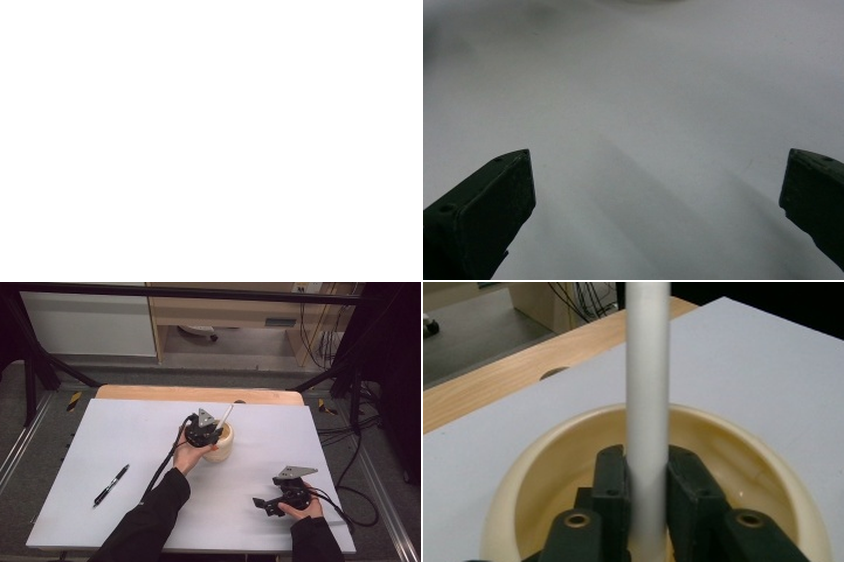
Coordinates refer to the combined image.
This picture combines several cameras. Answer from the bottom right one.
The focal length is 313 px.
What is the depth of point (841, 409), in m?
0.261
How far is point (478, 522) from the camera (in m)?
0.198
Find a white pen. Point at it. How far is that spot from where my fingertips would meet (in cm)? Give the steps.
Where the fingertips would meet: at (638, 475), depth ~ 11.4 cm
White pen: at (648, 390), depth ~ 8.5 cm
Forward = object depth - fingertip depth = 8.5 - 11.4 = -2.9 cm
Right of the fingertips ~ 0.0 cm
Down from the fingertips ~ -2.5 cm
Total distance = sqrt(forward**2 + right**2 + down**2) = sqrt((-2.9)**2 + 0.0**2 + (-2.5)**2) = 3.8 cm
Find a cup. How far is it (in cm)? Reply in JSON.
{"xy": [522, 482], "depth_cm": 9.5}
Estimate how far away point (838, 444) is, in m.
0.233
